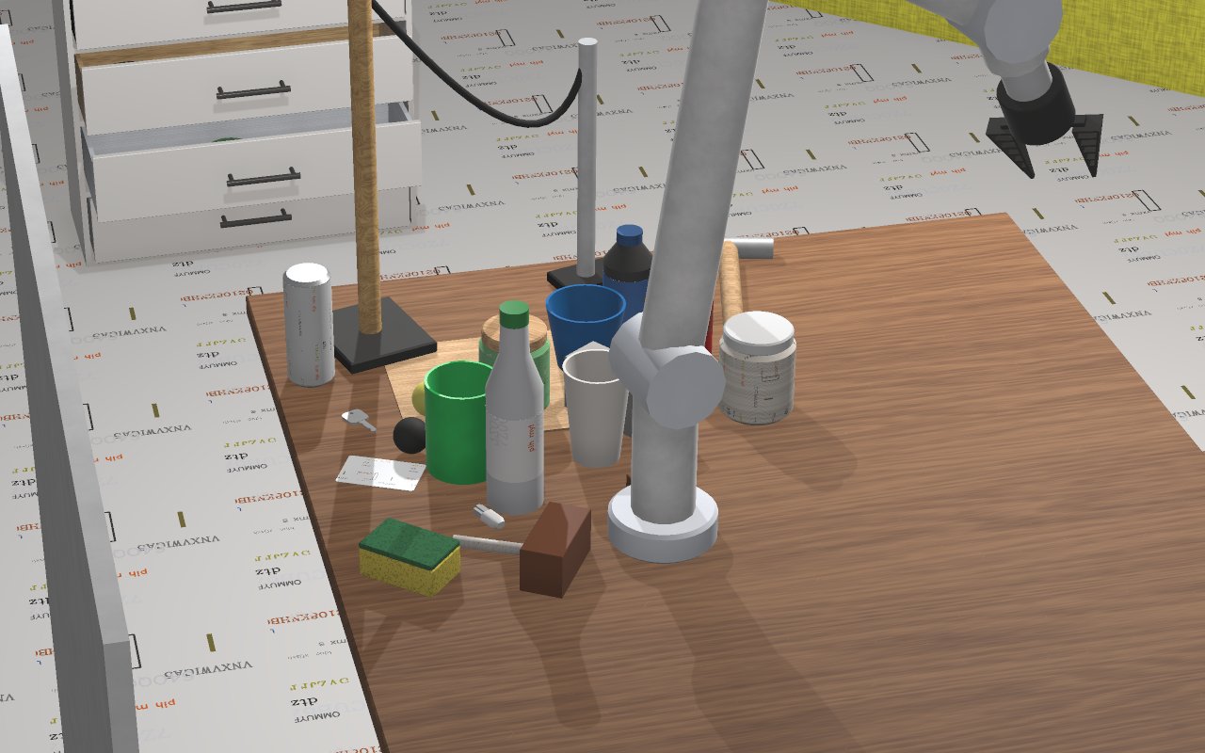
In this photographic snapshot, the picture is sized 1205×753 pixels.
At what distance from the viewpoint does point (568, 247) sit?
5268 mm

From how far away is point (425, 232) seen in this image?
17.420 feet

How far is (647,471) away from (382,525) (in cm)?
27.3

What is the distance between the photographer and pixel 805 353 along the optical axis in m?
3.340

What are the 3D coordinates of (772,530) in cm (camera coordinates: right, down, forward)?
(17.6, 15.9, 302.0)

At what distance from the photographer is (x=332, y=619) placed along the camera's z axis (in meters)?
4.252

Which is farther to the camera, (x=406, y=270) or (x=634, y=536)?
(x=406, y=270)

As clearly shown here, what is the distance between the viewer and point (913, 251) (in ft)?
11.676

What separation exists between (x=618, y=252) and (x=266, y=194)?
185.8 cm

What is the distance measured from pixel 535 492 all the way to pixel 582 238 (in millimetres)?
488

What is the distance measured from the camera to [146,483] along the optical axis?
456.6 cm

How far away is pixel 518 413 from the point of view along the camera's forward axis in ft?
9.770

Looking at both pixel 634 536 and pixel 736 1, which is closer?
pixel 736 1

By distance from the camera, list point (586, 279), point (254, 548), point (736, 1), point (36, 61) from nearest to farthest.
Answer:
1. point (736, 1)
2. point (586, 279)
3. point (254, 548)
4. point (36, 61)

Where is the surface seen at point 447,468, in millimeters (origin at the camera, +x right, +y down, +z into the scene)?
(-164, 97, 3083)

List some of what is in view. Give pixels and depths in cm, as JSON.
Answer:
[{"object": "card", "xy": [380, 472], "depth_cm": 310.7}, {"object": "box", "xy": [554, 550], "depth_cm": 289.4}]

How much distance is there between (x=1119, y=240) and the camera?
17.433ft

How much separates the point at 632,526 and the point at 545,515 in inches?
3.51
